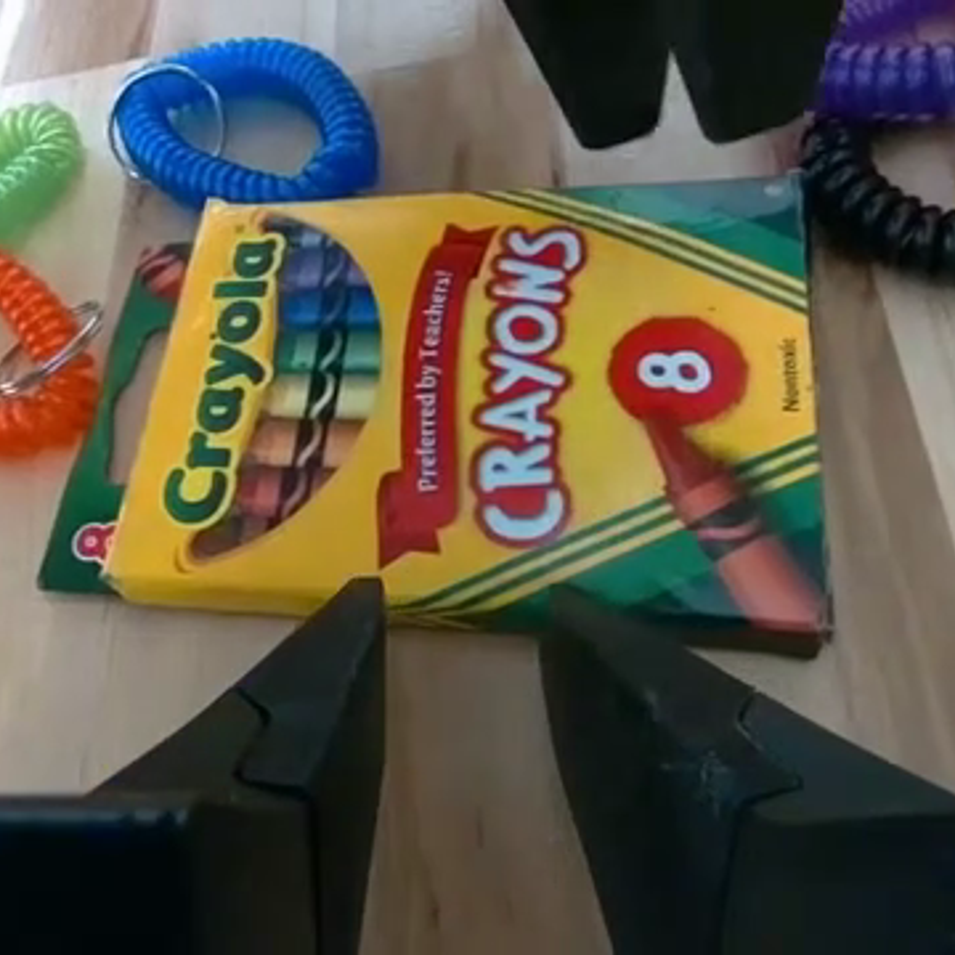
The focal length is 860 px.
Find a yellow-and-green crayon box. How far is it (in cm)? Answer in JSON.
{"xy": [481, 399], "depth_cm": 12.4}
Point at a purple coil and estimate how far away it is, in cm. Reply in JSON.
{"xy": [890, 80], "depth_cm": 12.5}
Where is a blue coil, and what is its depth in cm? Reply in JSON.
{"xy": [253, 67], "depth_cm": 17.5}
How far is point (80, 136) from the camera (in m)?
0.188
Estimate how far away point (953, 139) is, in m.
0.138
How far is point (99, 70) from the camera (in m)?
0.197
